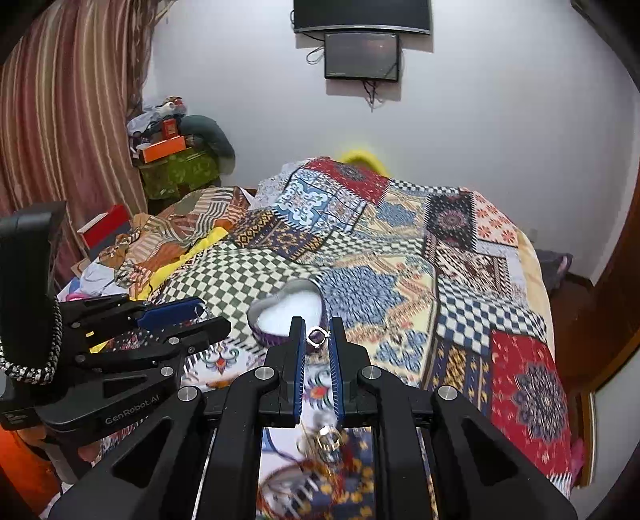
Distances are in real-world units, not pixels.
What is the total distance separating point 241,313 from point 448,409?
323 millimetres

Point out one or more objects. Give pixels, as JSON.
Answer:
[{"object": "heart-shaped box", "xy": [288, 310]}, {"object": "small thin ring", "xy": [317, 335]}]

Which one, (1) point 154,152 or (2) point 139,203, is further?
(2) point 139,203

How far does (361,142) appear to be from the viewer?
127.6 cm

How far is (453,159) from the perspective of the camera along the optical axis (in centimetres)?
112.5

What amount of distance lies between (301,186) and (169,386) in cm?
58.6

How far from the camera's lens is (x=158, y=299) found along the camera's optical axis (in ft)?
1.27

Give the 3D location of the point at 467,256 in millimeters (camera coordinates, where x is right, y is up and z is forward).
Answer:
(364, 19, 497)

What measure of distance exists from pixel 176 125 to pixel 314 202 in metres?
1.24

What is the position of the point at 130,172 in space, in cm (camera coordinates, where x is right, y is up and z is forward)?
(-130.9, 66.7, 134.0)

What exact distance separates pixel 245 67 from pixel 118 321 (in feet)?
5.55

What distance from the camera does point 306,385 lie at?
218 millimetres

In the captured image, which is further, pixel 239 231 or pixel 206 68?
pixel 206 68

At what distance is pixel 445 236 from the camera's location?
0.57 meters

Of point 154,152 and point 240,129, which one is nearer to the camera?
point 154,152

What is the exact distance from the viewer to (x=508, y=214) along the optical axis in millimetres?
1146

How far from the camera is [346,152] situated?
1.35 meters

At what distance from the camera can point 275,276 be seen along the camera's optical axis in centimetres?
39.2
